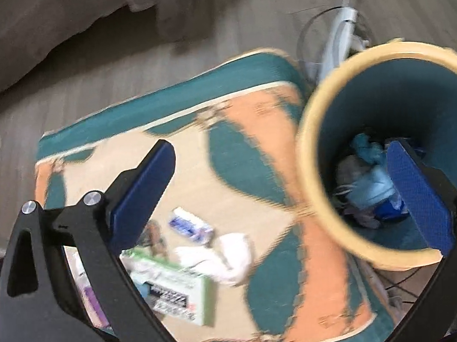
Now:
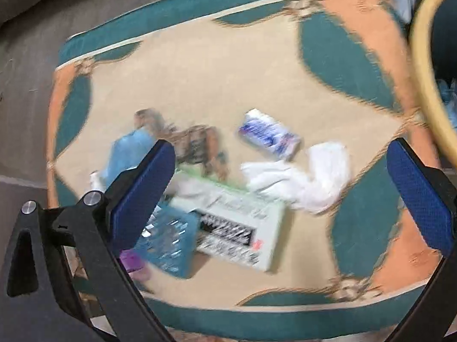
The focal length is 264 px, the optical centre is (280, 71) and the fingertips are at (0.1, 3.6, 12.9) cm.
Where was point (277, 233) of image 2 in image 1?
[204, 299]
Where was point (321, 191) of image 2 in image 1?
[231, 270]
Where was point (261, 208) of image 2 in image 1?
[190, 281]
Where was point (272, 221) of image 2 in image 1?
[199, 290]
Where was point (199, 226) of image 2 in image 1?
[150, 293]
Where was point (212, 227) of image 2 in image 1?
[159, 294]
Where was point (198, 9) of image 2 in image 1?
[133, 120]
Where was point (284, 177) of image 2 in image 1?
[205, 258]
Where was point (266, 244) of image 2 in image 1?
[198, 307]
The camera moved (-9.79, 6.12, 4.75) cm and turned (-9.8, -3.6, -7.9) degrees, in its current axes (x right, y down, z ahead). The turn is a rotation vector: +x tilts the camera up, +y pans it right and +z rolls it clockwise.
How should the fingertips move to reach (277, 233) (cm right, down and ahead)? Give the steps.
In image 1: (204, 299)
Lens distortion: too large to triangulate
Depth: about 19.2 cm
Right of the camera: about -0.3 cm
Down from the camera: about 13.7 cm
Offset = (right, down, depth) - fingertips = (-0.3, 13.7, 19.2) - (0.1, 3.6, 12.9) = (-0.4, 10.1, 6.3) cm
Between the fingers? no
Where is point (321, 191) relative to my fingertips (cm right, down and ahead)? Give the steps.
In image 1: (231, 270)
Lens distortion: too large to triangulate
Depth: about 20.3 cm
Right of the camera: about 3.4 cm
Down from the camera: about 10.1 cm
Offset = (right, down, depth) - fingertips = (3.4, 10.1, 20.3) - (0.1, 3.6, 12.9) = (3.3, 6.5, 7.4) cm
Between the fingers? no
